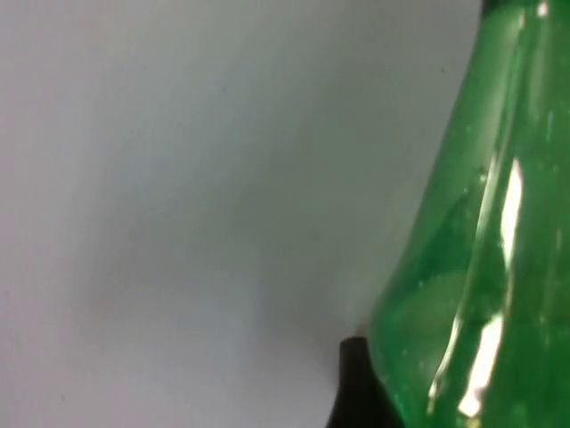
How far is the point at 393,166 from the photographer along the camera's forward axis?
0.363ft

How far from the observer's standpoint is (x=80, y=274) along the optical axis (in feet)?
0.39

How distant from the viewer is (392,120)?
0.355 ft

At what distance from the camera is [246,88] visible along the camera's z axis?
107 mm

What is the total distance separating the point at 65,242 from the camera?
0.12m

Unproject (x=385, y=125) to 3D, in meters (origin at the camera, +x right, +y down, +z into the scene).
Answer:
(0.020, -0.021, 0.108)

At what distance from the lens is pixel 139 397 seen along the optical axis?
0.410 ft

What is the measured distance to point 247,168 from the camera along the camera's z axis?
0.11 metres

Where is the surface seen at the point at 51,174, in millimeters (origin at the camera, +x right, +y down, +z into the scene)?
(-48, -11, 112)

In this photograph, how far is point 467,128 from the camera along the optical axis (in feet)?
0.35

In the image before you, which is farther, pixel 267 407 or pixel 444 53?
pixel 267 407

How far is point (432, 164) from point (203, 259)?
0.05 metres

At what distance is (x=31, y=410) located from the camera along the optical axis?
12.6 cm

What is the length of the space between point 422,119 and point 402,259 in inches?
1.13

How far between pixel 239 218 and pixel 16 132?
48mm

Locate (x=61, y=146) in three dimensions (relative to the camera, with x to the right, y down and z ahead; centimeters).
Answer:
(-4.5, -1.7, 11.0)

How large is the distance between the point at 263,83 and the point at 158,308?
53 millimetres

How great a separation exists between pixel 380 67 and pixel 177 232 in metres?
0.05

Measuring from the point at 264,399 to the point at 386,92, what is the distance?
0.238 ft
